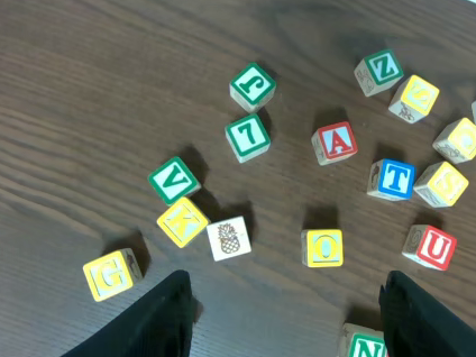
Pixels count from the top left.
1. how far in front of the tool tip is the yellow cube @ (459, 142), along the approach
Approx. 23.7cm.
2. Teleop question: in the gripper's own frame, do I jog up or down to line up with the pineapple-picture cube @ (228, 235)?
Down.
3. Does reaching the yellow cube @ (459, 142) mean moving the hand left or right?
Right.
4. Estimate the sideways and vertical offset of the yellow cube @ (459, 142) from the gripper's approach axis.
16.1cm to the right, 5.7cm down.
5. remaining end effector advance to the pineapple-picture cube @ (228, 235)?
Approx. 16.8cm.
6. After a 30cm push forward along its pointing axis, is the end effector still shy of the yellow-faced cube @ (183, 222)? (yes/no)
No.
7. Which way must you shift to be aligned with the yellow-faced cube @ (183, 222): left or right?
Left.
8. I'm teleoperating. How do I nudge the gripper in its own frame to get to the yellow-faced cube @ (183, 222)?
8.0cm to the left, 9.9cm down, 17.0cm forward.
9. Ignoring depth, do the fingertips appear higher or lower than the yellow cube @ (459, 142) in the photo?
Lower.
